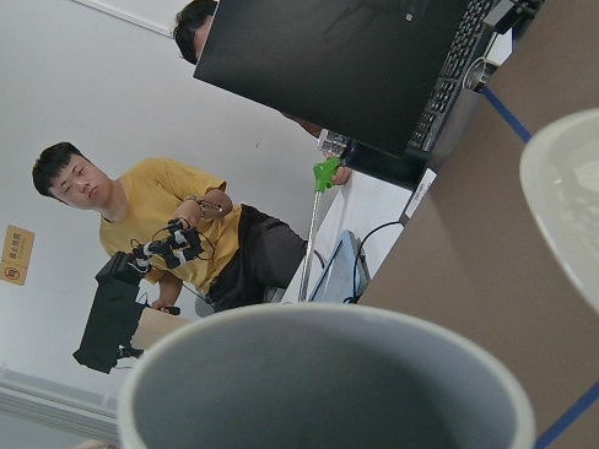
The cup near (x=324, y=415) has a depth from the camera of sixteen centimetres.
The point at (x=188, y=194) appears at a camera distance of two hundred ten centimetres.
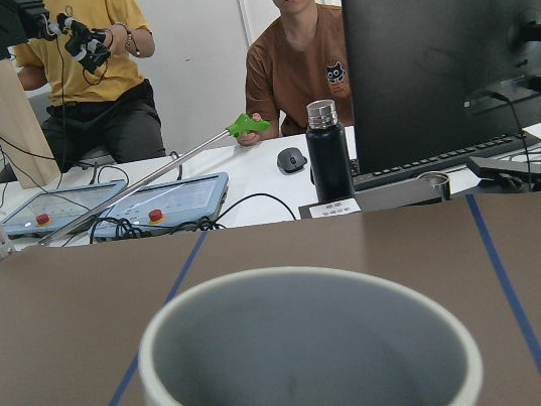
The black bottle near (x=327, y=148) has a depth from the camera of eighty-one centimetres.
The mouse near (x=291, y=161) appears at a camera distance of one hundred fifteen centimetres.
